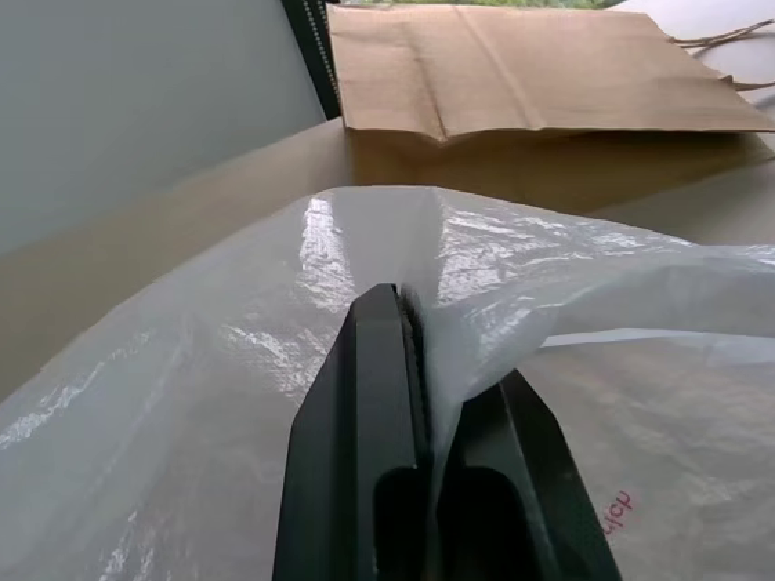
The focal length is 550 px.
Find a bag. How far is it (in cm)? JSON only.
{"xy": [477, 100], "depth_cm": 35.5}
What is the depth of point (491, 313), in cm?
7.2
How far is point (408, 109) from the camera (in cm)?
34.4
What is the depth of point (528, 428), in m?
0.064
